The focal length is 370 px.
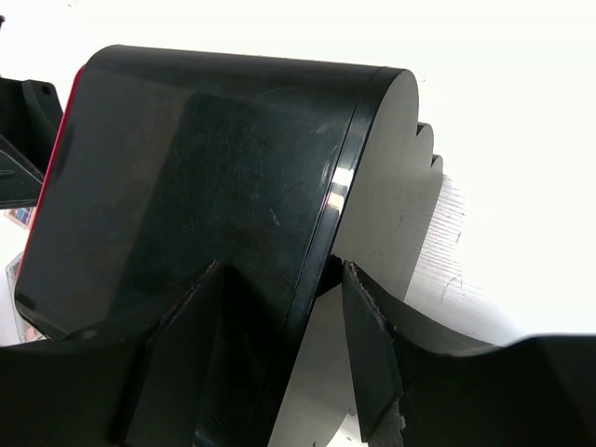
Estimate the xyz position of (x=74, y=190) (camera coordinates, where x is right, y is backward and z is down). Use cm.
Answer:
(-12.4, -20.1, -2.1)

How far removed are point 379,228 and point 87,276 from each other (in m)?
0.150

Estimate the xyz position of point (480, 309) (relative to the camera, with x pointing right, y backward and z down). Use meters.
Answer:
(0.135, -0.269, 0.060)

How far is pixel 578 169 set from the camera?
0.252 m

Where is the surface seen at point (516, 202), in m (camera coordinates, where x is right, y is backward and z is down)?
(0.161, -0.266, -0.020)

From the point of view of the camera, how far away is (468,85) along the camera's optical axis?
0.290 meters

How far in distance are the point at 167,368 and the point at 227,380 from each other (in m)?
0.065

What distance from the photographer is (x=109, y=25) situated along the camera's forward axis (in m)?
0.516

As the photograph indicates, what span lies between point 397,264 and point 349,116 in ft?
0.400

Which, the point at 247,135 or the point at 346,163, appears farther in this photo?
the point at 247,135

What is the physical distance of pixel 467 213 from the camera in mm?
280

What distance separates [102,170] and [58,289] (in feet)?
0.228

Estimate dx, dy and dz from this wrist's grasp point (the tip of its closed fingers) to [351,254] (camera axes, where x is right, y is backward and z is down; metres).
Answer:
(0.028, -0.002, -0.006)

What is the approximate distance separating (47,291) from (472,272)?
0.281 metres

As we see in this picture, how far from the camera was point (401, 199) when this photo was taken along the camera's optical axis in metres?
0.192

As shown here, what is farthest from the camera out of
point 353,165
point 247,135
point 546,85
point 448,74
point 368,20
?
point 368,20

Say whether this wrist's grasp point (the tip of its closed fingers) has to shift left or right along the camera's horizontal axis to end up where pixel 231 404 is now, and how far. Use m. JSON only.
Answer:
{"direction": "left", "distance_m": 0.020}

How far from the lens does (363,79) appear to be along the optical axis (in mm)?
137

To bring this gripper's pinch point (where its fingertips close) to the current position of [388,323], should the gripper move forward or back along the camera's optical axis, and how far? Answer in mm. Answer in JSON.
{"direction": "back", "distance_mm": 64}

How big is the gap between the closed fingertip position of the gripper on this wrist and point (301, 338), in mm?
29

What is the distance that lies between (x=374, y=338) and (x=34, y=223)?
0.711 ft

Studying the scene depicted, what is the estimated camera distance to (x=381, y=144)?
14.2cm

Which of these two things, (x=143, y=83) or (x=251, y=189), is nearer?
(x=251, y=189)

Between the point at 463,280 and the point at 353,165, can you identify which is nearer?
the point at 353,165

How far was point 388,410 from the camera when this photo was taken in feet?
0.244

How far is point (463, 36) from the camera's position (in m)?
0.297

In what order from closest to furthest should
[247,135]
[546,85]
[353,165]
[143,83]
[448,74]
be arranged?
[353,165], [247,135], [143,83], [546,85], [448,74]
